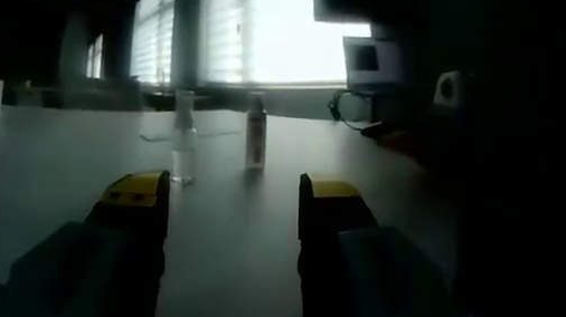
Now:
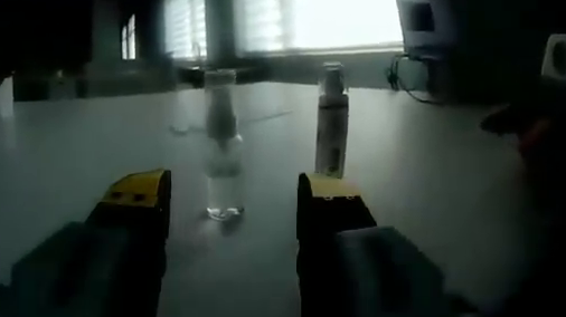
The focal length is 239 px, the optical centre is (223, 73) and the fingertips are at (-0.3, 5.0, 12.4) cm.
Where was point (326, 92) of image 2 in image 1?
[252, 109]
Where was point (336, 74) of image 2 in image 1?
[258, 101]
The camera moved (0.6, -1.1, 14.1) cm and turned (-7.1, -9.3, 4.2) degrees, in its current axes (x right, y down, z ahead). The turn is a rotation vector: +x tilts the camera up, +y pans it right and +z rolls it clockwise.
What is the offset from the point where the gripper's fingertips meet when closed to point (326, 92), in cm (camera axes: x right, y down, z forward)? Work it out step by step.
Match in image 1: (252, 109)
Lens distortion: too large to triangulate
Estimated depth ≈ 20.8 cm
Right of the camera ≈ 9.6 cm
Down from the camera ≈ 1.7 cm
From the fingertips = (right, down, depth) − fingertips = (9.6, 1.7, 20.8) − (-0.3, 5.0, 12.4) = (9.9, -3.3, 8.4) cm
Between the fingers? no
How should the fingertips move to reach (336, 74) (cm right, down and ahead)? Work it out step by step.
Match in image 1: (258, 101)
Lens distortion: too large to triangulate
Estimated depth ≈ 20.5 cm
Right of the camera ≈ 10.5 cm
Down from the camera ≈ 0.0 cm
From the fingertips = (right, down, depth) − fingertips = (10.5, 0.0, 20.5) − (-0.3, 5.0, 12.4) = (10.8, -5.0, 8.1) cm
Between the fingers? no
